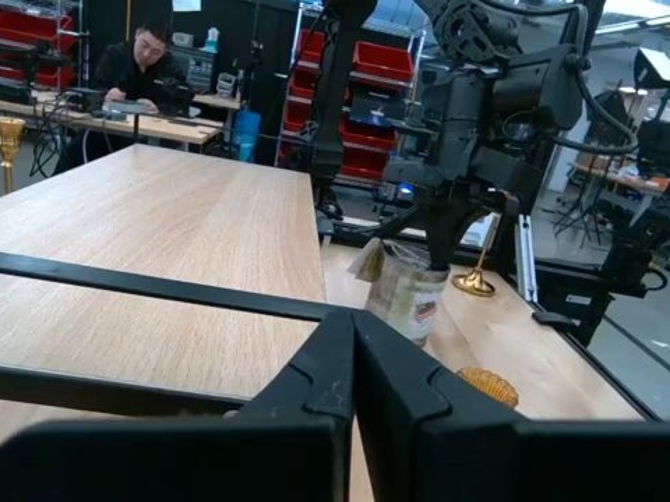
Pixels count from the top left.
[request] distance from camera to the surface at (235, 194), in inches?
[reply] Around 14.6 in.
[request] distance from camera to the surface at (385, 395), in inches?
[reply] Around 2.9 in.
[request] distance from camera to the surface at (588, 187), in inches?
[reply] Around 181.8 in.
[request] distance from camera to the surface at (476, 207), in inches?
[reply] Around 19.1 in.
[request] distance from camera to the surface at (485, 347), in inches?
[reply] Around 21.0 in.
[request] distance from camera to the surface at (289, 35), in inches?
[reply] Around 224.7 in.
